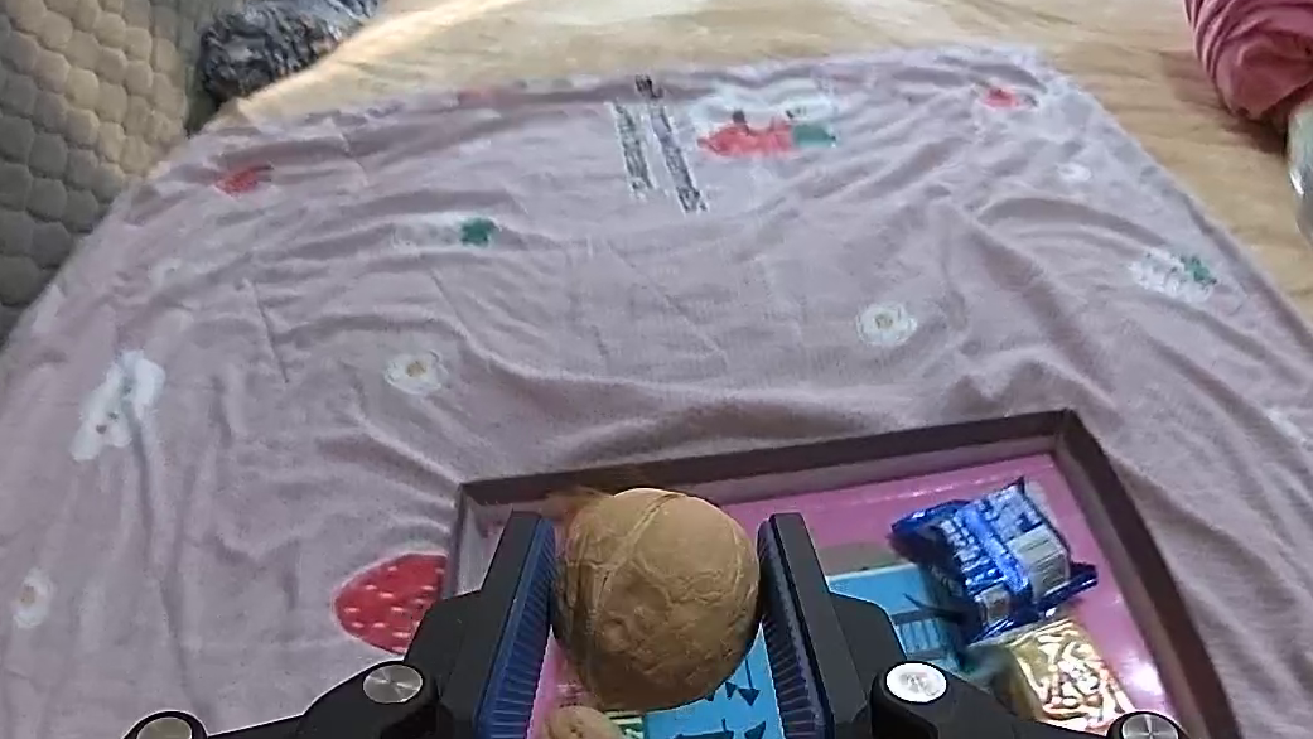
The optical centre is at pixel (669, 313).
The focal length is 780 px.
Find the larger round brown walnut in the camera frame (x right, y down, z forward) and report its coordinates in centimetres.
(-0.1, 3.7, 10.4)

